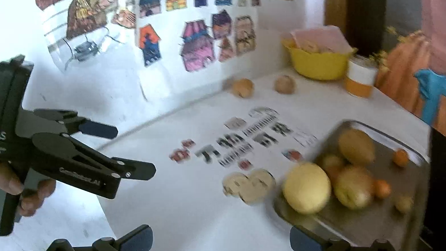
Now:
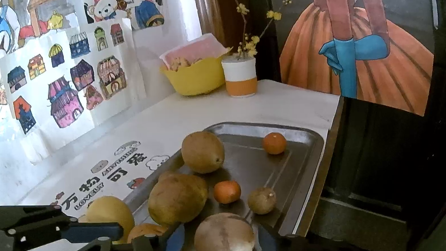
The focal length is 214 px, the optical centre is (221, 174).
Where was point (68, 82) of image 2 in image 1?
[207, 27]
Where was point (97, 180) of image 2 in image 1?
[240, 139]
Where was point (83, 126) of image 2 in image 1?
[210, 75]
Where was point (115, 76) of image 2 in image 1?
[247, 36]
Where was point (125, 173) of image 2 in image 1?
[274, 140]
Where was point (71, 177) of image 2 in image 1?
[199, 126]
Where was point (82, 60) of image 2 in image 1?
[224, 10]
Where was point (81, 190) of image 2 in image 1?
[220, 144]
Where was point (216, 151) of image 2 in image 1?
[373, 152]
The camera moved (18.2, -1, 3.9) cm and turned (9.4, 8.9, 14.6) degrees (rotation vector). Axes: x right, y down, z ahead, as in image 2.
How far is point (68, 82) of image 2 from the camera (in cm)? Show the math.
Same point in image 1: (207, 27)
Lens distortion: too large to triangulate
Depth ≈ 34.5 cm
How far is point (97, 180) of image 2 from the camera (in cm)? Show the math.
Same point in image 1: (240, 139)
Lens distortion: too large to triangulate
Depth ≈ 32.3 cm
